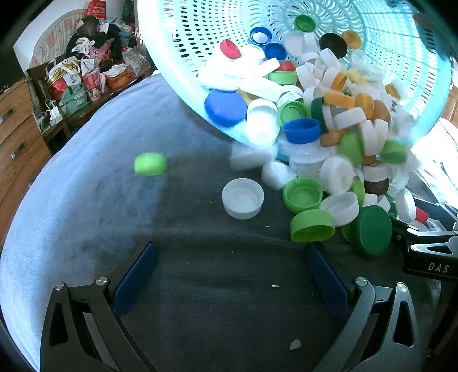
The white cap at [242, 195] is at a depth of 4.5 in.
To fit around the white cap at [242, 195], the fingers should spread 1.1 in.
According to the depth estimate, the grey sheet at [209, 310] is 3.2 in from the camera.
